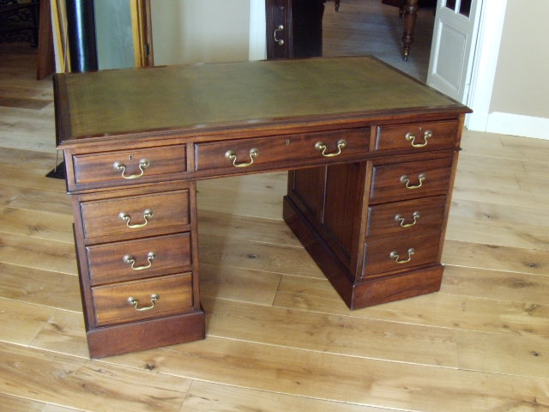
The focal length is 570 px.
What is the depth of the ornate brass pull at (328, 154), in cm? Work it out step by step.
Edge pixels: (314, 147), (346, 144)
True size ≈ 10.5 cm
Size in the image = √((346 − 314)² + (147 − 144)²) = 32 px
Depth = focal length × true size / size in the image = 570 × 10.5 / 32 = 187.0 cm
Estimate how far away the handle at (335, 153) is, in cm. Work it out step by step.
Edge pixels: (314, 147), (346, 144)
True size ≈ 10.5 cm
Size in the image = √((346 − 314)² + (147 − 144)²) = 32 px
Depth = focal length × true size / size in the image = 570 × 10.5 / 32 = 187.0 cm
